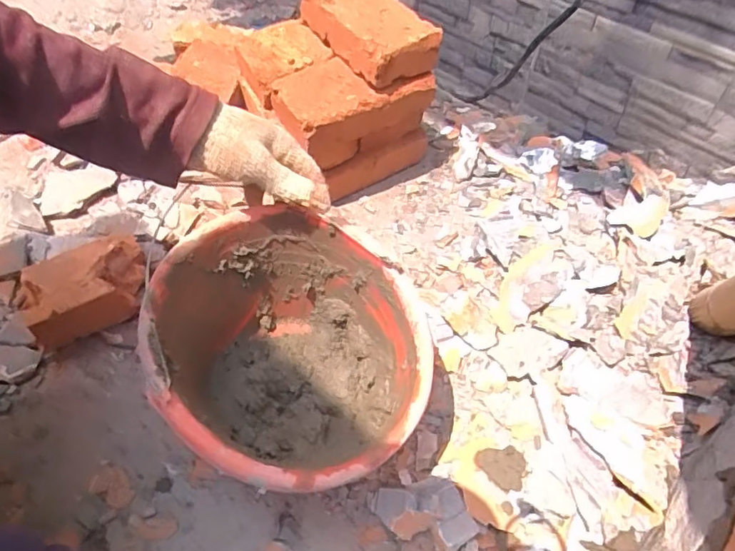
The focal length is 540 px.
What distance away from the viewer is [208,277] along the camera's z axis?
51.7 centimetres

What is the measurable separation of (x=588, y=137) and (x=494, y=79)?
0.187 metres

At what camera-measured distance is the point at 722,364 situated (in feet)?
1.949

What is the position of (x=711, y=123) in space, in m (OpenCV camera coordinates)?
(0.451, -0.199, 0.710)

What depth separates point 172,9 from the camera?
117.4 cm

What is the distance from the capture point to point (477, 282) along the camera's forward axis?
692 millimetres

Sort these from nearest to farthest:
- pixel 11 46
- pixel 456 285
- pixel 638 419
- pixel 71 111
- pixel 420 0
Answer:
pixel 11 46
pixel 71 111
pixel 638 419
pixel 456 285
pixel 420 0

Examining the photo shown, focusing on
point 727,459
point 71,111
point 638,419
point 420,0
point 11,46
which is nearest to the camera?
point 11,46

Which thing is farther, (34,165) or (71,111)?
(34,165)

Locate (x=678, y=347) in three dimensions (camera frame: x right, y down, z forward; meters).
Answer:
(0.351, 0.081, 0.610)

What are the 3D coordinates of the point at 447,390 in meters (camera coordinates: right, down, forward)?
(0.090, 0.128, 0.607)

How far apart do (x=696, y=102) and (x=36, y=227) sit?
2.926 ft

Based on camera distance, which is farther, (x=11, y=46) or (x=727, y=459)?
(x=727, y=459)

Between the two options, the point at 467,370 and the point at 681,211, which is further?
the point at 681,211

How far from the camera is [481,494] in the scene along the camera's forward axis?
520 mm

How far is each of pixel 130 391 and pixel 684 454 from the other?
592mm

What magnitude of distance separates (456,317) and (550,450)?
0.569ft

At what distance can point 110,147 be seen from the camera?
1.423ft

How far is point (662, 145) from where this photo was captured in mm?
763

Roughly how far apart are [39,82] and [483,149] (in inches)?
24.87

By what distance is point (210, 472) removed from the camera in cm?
54.5

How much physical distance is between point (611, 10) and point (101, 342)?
765 millimetres

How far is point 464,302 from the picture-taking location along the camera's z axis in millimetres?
649
